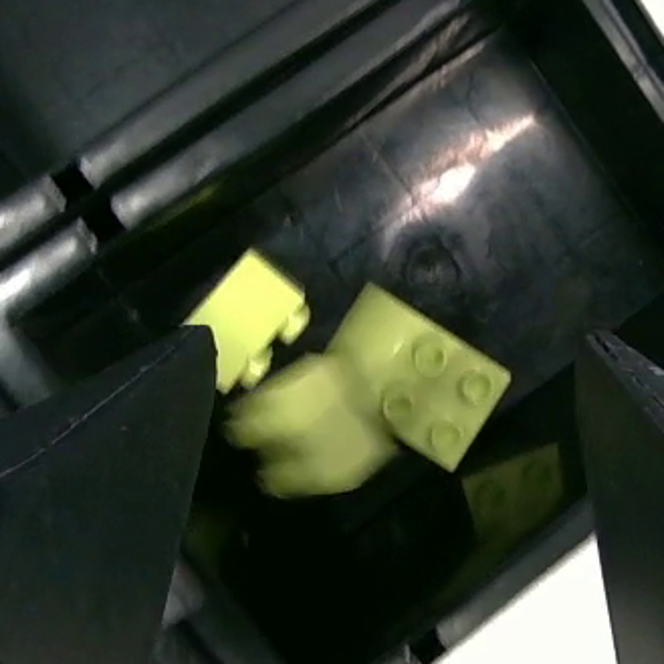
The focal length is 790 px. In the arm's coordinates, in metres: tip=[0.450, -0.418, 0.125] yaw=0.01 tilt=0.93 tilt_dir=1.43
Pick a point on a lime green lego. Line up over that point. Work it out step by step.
Lime green lego: at (257, 309)
Where the gripper would land: (349, 324)
Gap right in the image ≈ -0.026 m
Gap up in the image ≈ 0.004 m
Image right, in the arm's axes = (cos(yaw), sin(yaw)) = (cos(0.01), sin(0.01)) = (1.000, 0.010)
Image up, in the arm's axes = (-sin(yaw), cos(yaw)) = (-0.010, 1.000)
Move = gap right * image right + gap up * image up = -0.026 * (1.000, 0.010) + 0.004 * (-0.010, 1.000) = (-0.026, 0.004) m
Target = tip + move = (0.450, -0.418) + (-0.026, 0.004) = (0.424, -0.414) m
Distance to move = sqrt((-0.026)^2 + 0.004^2) = 0.026 m
Lined up before moving (within 0.02 m)? 0.026 >= 0.02, so no
